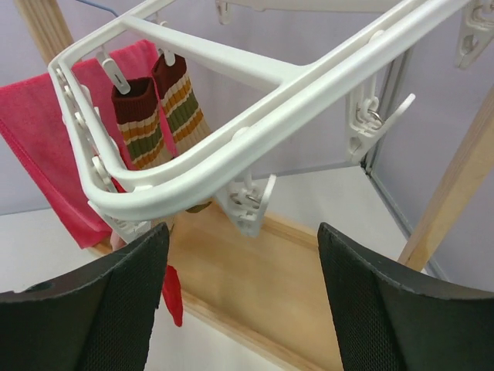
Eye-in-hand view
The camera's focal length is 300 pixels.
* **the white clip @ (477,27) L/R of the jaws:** right
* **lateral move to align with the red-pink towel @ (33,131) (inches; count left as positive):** 11.3
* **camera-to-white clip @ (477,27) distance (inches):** 6.9
